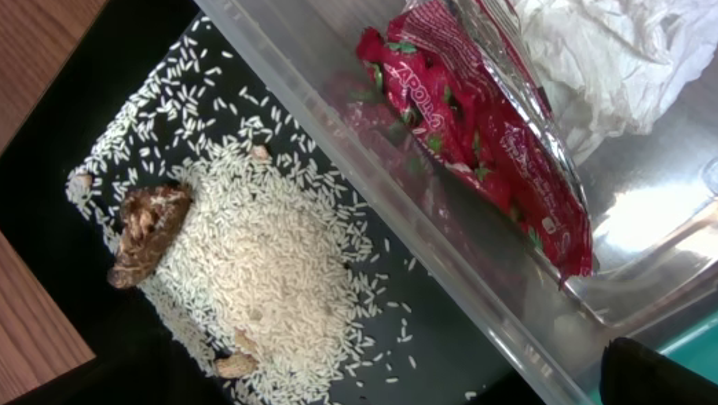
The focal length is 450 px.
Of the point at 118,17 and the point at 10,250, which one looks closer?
the point at 118,17

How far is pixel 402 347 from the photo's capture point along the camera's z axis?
0.757ft

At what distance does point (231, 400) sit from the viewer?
0.27 m

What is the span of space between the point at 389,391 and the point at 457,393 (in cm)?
3.6

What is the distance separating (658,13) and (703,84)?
48 mm

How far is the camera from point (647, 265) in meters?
0.19

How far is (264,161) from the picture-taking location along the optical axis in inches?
9.59

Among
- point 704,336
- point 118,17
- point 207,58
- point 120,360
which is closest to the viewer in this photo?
point 120,360

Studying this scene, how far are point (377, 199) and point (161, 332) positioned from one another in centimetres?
21.2

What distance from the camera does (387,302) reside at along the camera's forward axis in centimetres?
23.0

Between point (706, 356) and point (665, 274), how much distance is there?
0.04 m

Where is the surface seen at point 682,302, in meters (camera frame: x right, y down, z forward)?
(0.138, 0.043, 0.180)

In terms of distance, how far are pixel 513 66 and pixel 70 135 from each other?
25.0 centimetres

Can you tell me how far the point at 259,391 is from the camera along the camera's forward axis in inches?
10.32

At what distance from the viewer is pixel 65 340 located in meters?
0.31

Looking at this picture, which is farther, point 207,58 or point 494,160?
point 207,58

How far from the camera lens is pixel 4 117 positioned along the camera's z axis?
30.6 centimetres

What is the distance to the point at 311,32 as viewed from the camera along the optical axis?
0.21 metres

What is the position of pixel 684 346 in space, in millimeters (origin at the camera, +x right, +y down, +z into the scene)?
(138, 61, 178)

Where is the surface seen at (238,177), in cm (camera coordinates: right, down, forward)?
(-6.5, -1.4, 24.9)

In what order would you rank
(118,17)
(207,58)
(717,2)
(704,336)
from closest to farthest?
(717,2)
(704,336)
(118,17)
(207,58)

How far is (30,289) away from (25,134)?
0.13 m
